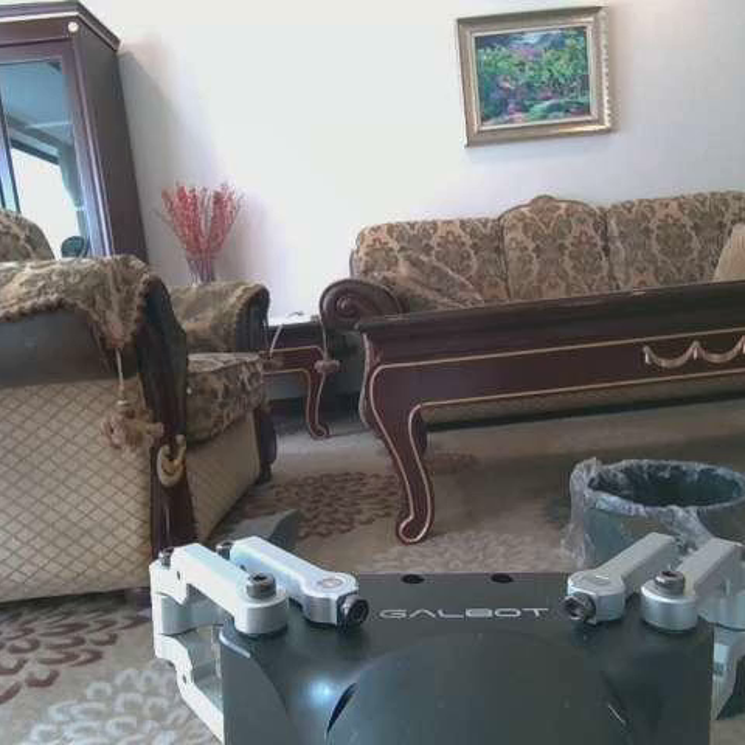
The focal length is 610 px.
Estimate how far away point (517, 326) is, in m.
1.31
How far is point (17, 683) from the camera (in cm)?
95.3
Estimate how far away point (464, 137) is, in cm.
325.7
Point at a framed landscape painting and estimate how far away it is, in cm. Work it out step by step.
Location: (533, 75)
Endpoints: (461, 82), (608, 68)
Apparent size = √((608 − 461)² + (82 − 68)²) = 148 px
Real size ≈ 77.8 cm
Distance from the camera = focal length × real size / apparent size = 610 × 77.8 / 148 = 320.7 cm
